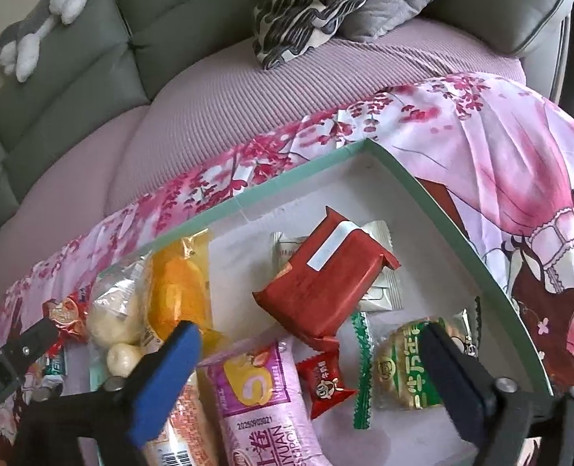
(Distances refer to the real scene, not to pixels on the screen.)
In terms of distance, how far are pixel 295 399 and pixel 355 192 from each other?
0.162m

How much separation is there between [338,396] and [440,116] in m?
0.273

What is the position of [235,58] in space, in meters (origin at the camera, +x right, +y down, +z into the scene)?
(-0.114, -0.365, 0.528)

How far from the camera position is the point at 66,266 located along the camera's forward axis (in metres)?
0.330

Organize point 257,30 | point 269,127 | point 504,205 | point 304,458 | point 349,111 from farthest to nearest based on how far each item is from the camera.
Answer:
point 257,30
point 269,127
point 349,111
point 504,205
point 304,458

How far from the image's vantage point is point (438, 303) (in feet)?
0.511

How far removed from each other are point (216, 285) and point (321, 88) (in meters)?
0.286

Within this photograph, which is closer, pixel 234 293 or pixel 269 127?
pixel 234 293

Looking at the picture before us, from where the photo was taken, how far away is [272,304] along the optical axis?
14.7 cm

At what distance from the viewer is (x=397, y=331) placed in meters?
0.135

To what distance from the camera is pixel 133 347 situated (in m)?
0.184

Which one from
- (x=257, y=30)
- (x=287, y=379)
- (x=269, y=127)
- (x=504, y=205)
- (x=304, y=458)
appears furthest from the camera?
(x=257, y=30)

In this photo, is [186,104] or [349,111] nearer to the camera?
[349,111]

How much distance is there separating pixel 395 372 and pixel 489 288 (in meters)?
0.071

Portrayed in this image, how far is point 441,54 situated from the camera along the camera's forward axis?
343 mm

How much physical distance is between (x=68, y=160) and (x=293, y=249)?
86.6 centimetres

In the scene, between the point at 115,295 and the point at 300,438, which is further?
the point at 115,295

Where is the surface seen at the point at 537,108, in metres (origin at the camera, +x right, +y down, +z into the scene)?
(0.279, -0.147, 0.215)

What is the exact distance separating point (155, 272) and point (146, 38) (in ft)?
2.840

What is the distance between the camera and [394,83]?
1.082 feet

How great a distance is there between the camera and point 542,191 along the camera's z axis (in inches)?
6.48

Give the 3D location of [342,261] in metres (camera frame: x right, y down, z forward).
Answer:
(0.029, 0.015, 0.149)

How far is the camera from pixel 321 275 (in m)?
0.148
